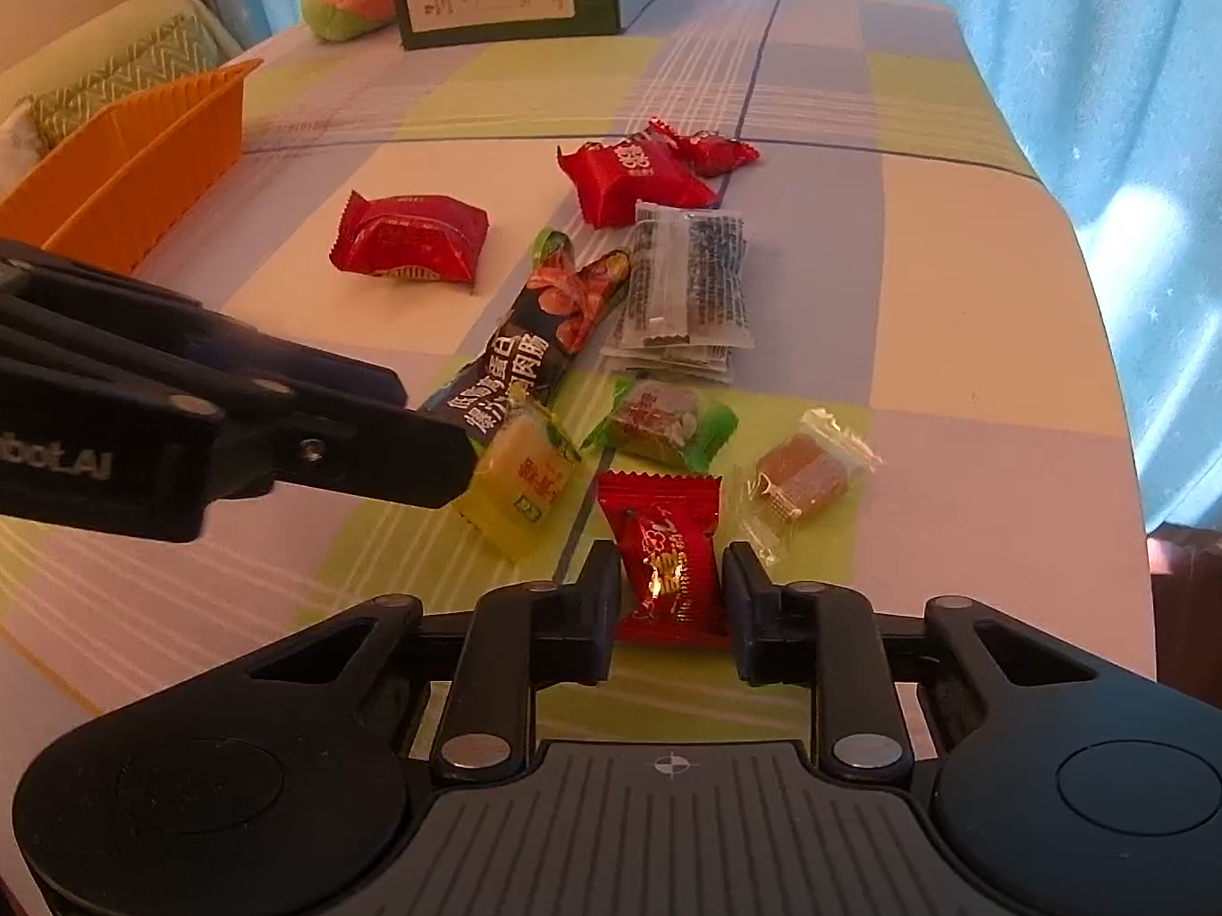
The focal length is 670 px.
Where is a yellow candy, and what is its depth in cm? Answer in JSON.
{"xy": [524, 483], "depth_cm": 18.0}
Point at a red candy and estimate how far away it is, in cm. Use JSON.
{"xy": [667, 553], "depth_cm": 14.2}
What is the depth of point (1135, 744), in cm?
4.9
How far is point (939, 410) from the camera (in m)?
0.212
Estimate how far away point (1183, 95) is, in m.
0.511
